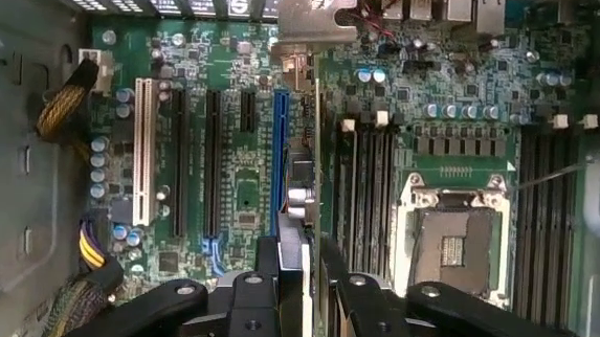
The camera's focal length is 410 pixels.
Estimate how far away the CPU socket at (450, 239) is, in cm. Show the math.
True size ≈ 8.0 cm
Opposite edges: (391, 238), (509, 241)
Size in pixels = √((509 - 391)² + (241 - 238)²) = 118 px
Distance from the camera = focal length · true size / size in pixels = 410 · 8.0 / 118 = 27.8 cm
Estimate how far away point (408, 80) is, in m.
0.26
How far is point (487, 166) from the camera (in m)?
0.27
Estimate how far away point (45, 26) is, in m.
0.20
